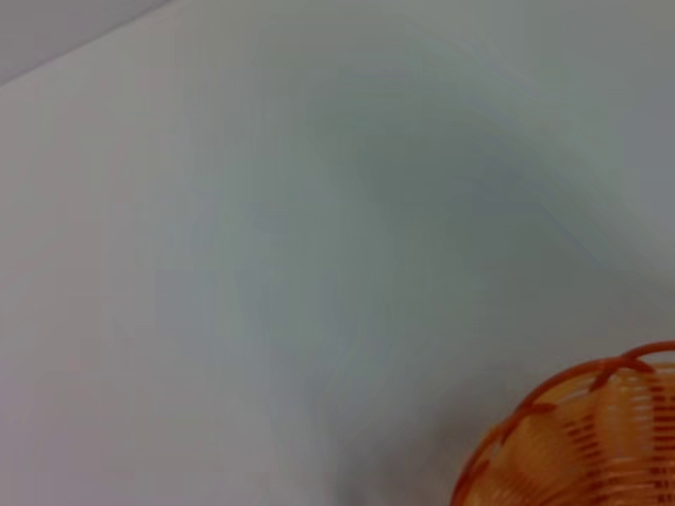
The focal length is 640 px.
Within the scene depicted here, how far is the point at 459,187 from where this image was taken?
264 millimetres

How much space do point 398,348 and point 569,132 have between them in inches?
5.04

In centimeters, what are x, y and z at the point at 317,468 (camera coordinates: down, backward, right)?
(6.9, -21.1, -0.4)

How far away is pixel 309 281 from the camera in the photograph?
0.789ft

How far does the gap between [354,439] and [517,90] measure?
0.173m

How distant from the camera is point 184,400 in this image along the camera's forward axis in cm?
21.8

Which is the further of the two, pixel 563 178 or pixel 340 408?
pixel 563 178

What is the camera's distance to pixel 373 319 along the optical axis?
0.236 m

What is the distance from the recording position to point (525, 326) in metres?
0.239

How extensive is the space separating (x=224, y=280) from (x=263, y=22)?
132 millimetres

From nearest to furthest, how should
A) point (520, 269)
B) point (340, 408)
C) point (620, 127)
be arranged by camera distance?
1. point (340, 408)
2. point (520, 269)
3. point (620, 127)

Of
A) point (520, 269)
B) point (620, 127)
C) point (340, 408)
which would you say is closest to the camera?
point (340, 408)

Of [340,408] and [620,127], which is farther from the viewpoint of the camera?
[620,127]

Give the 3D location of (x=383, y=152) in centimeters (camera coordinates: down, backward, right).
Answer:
(-4.4, -27.0, 2.2)

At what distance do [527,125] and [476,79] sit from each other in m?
0.032

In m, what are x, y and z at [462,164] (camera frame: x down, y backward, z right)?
(-0.038, -0.270, 0.055)

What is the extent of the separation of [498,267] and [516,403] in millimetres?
53

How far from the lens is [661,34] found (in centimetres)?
31.3

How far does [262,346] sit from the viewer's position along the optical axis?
0.228m

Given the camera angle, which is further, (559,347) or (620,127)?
(620,127)

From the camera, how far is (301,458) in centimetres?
21.2

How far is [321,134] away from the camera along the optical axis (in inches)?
10.70

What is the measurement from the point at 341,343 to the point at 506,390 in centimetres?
6.0
